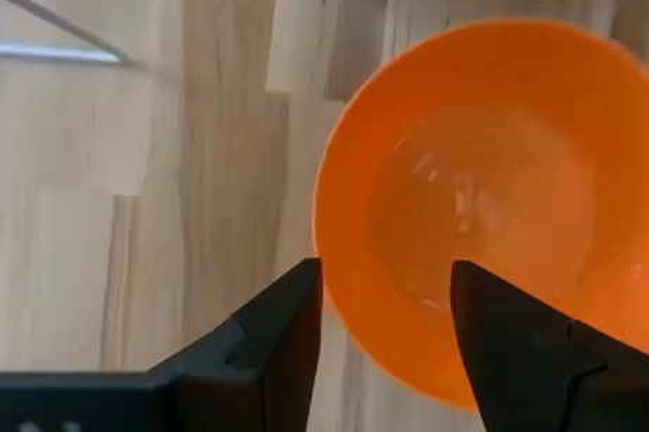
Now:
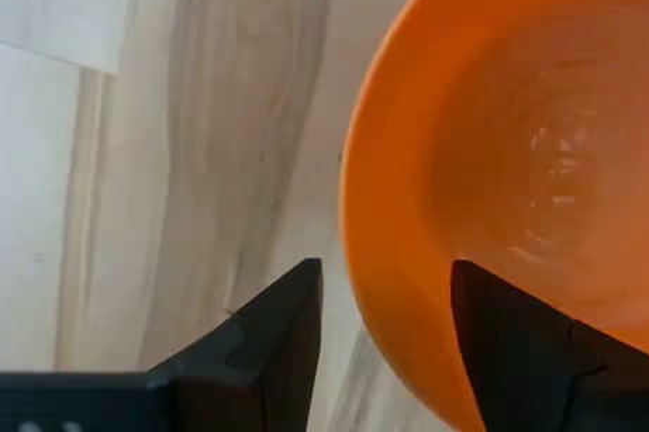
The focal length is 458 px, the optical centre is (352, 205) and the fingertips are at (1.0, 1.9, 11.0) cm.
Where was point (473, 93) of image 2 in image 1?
[393, 172]
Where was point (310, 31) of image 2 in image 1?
[276, 152]
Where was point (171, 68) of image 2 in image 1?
[180, 187]
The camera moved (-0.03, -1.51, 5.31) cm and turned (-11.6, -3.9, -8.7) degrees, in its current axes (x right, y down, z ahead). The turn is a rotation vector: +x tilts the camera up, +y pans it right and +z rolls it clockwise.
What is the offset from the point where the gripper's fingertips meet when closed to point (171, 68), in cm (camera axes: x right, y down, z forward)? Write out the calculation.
Same point in image 1: (180, 187)
Lens distortion: small
With the camera's turn undone = (180, 187) rotated by (11.6, 3.9, 8.7) degrees = (221, 70)
Disparity in x = 221 - 171 = 50 px
Pixels from centre = 221 - 352 = -131 px
Depth = (focal length × move right - pixels from centre × move ahead) / disparity = (458 × (-0.03) - (-131) × 5.31) / 50 = (-13.74 - (-695.61)) / 50 = 681.87 / 50 = 13.6 cm
Right of the camera = (x - centre x) × depth / focal length = (171 - 352) × 13.6 / 458 = -5.4 cm
Down from the camera = (y - centre y) × depth / focal length = (68 - 205) × 13.6 / 458 = -4.1 cm
From the fingertips = (right, down, depth) - fingertips = (-5.4, -4.1, 13.6) - (1.0, 1.9, 11.0) = (-6.4, -6.0, 2.6) cm
Between the fingers? no
